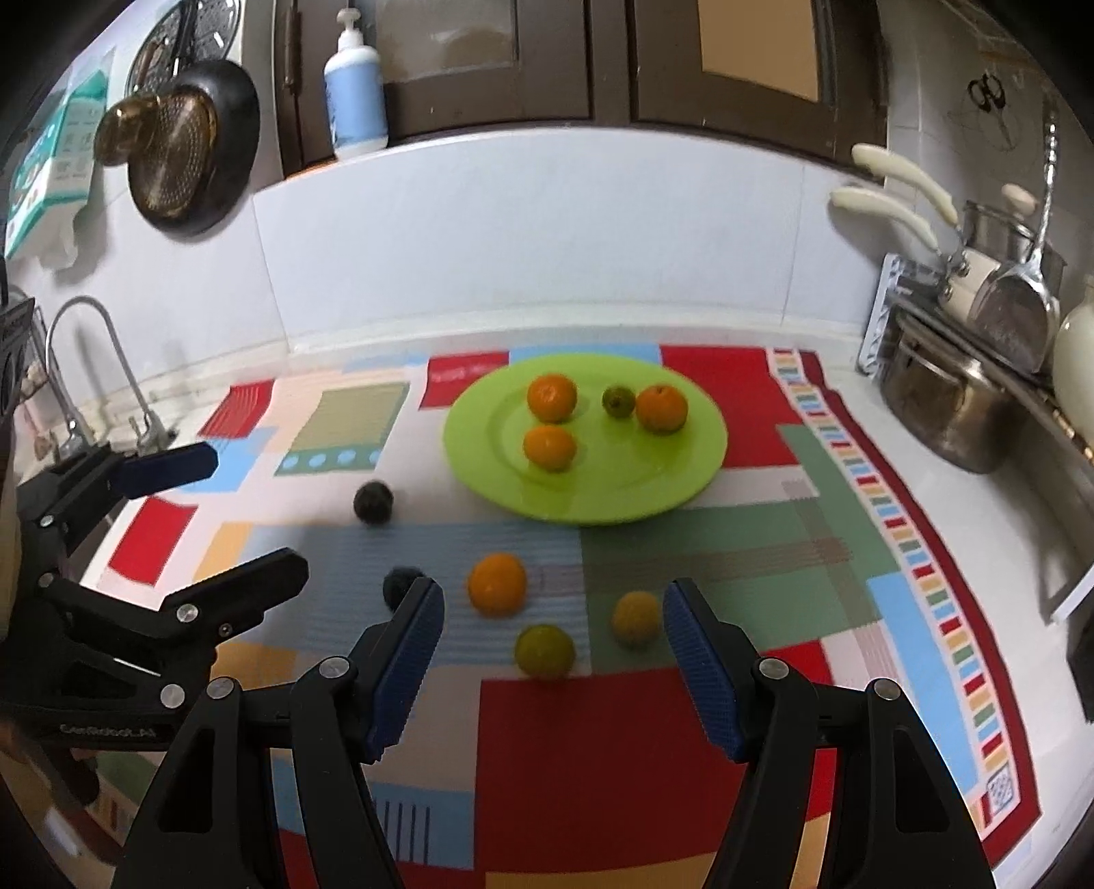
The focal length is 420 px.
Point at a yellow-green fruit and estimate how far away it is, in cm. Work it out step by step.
Location: (545, 650)
Edges: (513, 652), (576, 652)
Size in the image = 576 - 513 = 63 px
Physical size ~ 2.9 cm
Distance = focal length * physical size / size in the image = 420 * 2.9 / 63 = 19.3 cm
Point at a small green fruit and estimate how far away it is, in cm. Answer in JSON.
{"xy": [619, 401], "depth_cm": 33.4}
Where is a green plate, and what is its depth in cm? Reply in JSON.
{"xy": [616, 479], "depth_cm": 28.9}
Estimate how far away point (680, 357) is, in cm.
41.0
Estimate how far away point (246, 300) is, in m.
0.37
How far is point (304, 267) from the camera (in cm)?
36.0
